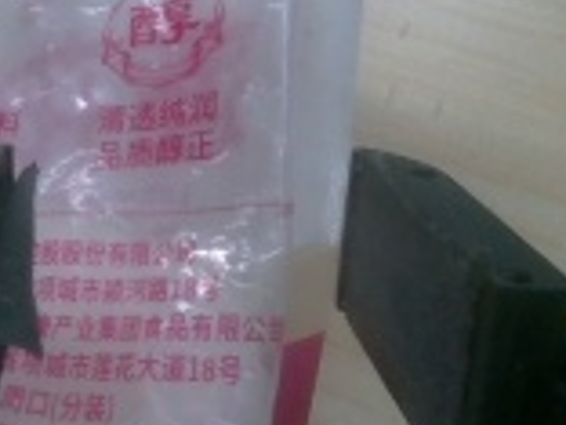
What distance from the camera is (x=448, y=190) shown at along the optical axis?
9.3cm

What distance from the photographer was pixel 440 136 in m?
0.190

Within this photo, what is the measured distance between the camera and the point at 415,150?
0.614 ft

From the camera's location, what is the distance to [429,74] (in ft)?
0.659

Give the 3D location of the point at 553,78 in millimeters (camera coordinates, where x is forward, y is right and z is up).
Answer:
(202, 62, 32)

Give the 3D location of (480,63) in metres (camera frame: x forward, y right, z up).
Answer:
(0.204, 0.046, 0.036)

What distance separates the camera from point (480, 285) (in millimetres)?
76

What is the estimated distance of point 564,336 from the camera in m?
0.076

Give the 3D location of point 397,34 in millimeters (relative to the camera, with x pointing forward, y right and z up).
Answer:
(208, 28, 45)

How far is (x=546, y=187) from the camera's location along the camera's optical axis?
0.184 metres

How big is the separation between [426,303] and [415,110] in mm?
115

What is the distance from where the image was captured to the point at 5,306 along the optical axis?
0.269 feet

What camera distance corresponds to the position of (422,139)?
0.189m
